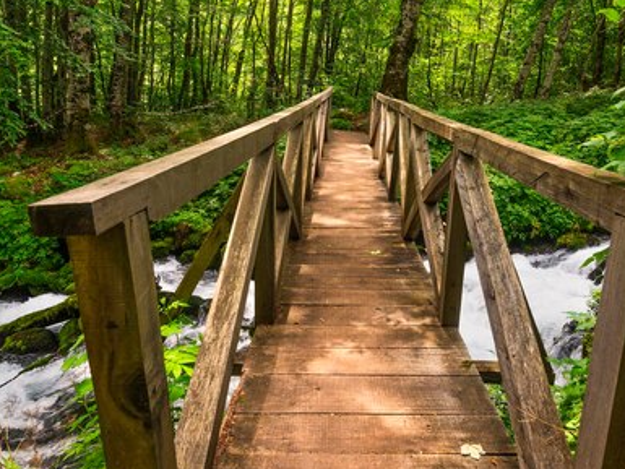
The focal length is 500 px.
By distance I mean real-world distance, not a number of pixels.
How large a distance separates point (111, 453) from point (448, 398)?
5.72 ft

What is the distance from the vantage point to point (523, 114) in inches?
463

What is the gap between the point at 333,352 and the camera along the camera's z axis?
3049 millimetres

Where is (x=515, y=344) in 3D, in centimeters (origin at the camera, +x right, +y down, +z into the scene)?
(86, 46, 204)

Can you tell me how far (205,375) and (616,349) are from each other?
1.41 metres

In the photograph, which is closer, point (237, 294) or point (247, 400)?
point (237, 294)

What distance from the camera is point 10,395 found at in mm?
5998

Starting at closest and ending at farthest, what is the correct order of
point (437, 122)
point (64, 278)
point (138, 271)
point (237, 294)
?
1. point (138, 271)
2. point (237, 294)
3. point (437, 122)
4. point (64, 278)

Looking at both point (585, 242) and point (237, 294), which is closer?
point (237, 294)

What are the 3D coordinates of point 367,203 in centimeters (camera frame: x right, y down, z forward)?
(73, -40, 633)

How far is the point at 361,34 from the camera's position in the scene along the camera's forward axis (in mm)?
22384

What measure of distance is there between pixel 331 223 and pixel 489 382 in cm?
309

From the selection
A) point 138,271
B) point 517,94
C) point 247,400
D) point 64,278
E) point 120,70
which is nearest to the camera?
point 138,271

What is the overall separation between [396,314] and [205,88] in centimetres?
2004

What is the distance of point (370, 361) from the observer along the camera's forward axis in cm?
295

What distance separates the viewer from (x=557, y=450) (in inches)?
69.1

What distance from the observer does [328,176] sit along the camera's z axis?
26.0ft

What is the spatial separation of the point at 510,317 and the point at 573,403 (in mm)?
1394

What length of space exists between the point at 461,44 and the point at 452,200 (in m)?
25.4

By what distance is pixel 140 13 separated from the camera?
1617 centimetres

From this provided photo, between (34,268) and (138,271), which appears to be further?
(34,268)

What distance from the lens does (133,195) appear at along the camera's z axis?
47.7 inches

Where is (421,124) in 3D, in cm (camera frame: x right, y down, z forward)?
(98, -99, 431)
